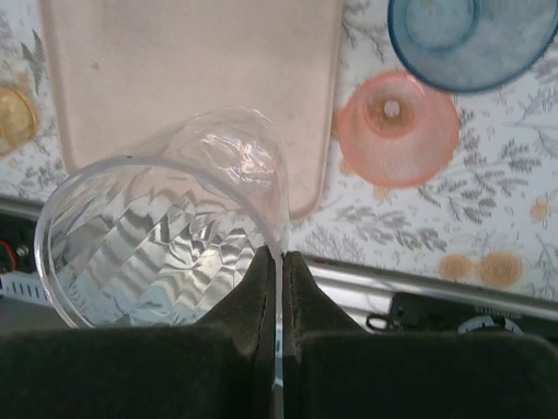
Relative to the camera, is the point at (231, 271) nearer than the point at (444, 91)? True or false?
true

Range to the point at (345, 80) (inches)? No need to be exact.
14 inches

depth of the point at (228, 112)
Use inches. No need to be exact.
16 inches

quick q: the point at (502, 193) under 6 inches from the cam? True or false?
false

Camera-to-point at (349, 193) range (inches)? No need to be exact.
16 inches

From the camera, how far is the point at (38, 96) (inches)? No need to be exact.
17 inches

How distant is the point at (228, 112) from the point at (231, 271) (inches)? No need to be exact.
9 inches

